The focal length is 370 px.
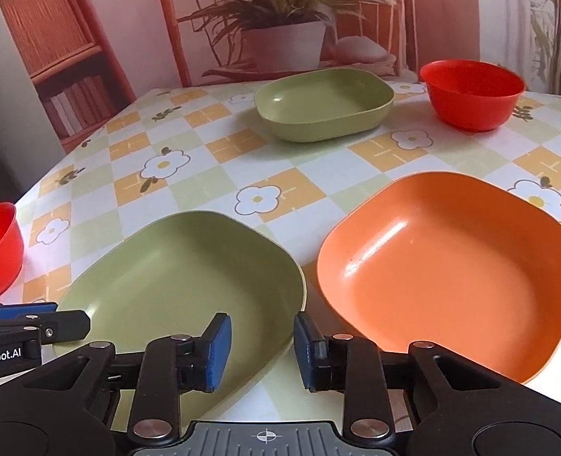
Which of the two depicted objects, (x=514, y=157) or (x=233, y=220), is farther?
(x=514, y=157)

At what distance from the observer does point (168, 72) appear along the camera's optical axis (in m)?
0.634

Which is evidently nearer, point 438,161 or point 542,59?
point 438,161

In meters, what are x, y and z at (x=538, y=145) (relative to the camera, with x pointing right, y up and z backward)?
(0.260, 0.083, -0.299)

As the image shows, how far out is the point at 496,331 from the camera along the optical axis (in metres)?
0.177

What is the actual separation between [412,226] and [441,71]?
23.3 cm

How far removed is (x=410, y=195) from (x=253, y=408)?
0.170 meters

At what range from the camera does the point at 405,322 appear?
0.196m

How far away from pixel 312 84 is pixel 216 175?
188 millimetres

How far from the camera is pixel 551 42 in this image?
43.5 cm

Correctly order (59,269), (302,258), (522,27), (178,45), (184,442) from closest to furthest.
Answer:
(184,442) → (302,258) → (59,269) → (522,27) → (178,45)

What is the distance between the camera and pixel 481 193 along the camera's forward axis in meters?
0.227

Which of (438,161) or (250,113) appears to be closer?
(438,161)

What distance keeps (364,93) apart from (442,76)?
95 mm

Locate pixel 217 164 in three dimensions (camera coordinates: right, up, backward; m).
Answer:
(-0.063, 0.063, -0.365)

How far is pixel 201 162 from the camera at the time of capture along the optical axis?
0.376m

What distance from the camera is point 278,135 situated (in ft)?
1.171

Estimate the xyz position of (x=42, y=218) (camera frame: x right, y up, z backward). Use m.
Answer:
(-0.270, 0.011, -0.358)

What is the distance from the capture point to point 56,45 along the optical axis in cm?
56.9

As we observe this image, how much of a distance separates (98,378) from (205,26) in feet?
2.054

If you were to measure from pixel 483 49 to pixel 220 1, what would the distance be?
1.445ft

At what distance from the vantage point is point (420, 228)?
0.792ft

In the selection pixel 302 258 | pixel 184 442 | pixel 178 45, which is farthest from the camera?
pixel 178 45
